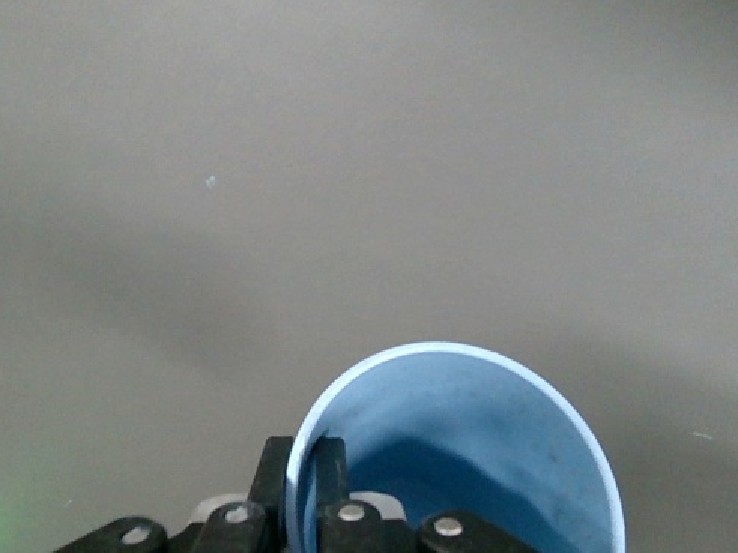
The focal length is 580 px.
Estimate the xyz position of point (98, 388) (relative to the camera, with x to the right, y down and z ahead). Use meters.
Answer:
(-0.247, 0.102, 0.519)

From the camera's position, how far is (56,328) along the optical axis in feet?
1.672

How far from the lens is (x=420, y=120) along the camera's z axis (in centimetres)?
44.7

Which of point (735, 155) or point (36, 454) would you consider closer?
point (735, 155)

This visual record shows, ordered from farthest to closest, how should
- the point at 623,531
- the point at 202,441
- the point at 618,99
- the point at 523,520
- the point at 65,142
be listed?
the point at 202,441
the point at 65,142
the point at 618,99
the point at 523,520
the point at 623,531

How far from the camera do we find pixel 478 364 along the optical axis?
0.566 ft

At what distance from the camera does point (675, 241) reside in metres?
0.451

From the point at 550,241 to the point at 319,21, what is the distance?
244mm

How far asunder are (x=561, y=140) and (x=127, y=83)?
343 mm

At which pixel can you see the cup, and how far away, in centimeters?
(460, 474), 21.3 centimeters

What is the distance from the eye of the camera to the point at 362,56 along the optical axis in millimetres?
441

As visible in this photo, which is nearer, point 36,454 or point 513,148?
point 513,148

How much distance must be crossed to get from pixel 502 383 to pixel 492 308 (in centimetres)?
30.6

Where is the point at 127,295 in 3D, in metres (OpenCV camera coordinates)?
(-0.211, 0.016, 0.497)

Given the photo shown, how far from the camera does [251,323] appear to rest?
49.3 cm

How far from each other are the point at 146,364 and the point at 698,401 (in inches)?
18.25

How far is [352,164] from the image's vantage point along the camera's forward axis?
1.505 feet

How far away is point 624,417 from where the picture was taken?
48.3 cm
